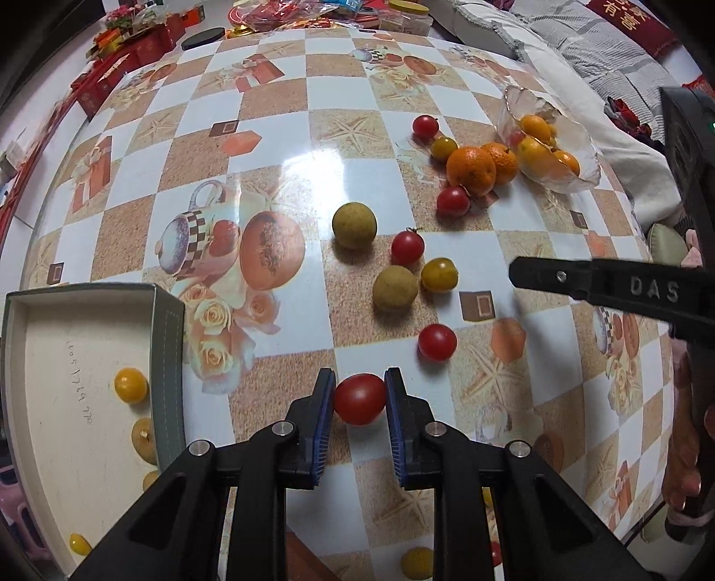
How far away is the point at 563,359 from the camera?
0.166 metres

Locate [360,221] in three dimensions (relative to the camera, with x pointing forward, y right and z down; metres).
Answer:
(0.146, 0.000, -0.046)

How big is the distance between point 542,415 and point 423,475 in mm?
148

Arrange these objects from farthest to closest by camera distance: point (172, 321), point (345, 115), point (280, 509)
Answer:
point (345, 115) > point (172, 321) > point (280, 509)

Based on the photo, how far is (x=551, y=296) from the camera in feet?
0.582

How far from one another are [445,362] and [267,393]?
10.3 cm

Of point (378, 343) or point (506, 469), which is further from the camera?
point (378, 343)

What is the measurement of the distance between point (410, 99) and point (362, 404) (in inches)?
10.61

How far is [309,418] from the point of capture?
8.5 cm

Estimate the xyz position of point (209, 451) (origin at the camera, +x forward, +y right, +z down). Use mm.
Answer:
(65, -45, 43)

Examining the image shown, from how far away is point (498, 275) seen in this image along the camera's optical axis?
17.5 centimetres

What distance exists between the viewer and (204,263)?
15.2 centimetres

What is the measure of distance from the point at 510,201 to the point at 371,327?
0.526 feet

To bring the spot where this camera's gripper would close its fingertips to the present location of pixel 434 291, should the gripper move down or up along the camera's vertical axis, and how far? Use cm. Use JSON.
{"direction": "up", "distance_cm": 4.3}

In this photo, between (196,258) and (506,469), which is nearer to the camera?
(506,469)

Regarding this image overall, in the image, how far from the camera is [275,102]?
0.193 meters

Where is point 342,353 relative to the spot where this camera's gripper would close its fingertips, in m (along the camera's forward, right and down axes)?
(0.020, -0.010, -0.008)

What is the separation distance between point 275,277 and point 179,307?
0.062 m

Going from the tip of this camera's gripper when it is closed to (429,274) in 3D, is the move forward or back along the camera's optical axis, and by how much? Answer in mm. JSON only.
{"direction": "forward", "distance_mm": 22}

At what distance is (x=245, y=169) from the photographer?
0.562 ft

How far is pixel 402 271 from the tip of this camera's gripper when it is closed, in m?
0.059

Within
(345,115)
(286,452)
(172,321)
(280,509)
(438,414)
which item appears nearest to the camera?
(280,509)

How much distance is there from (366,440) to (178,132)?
29.3 cm

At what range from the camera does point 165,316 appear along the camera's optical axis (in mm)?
119

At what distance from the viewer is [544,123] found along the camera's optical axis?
192 mm

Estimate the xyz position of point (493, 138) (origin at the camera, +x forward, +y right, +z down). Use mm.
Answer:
(215, 133, -167)
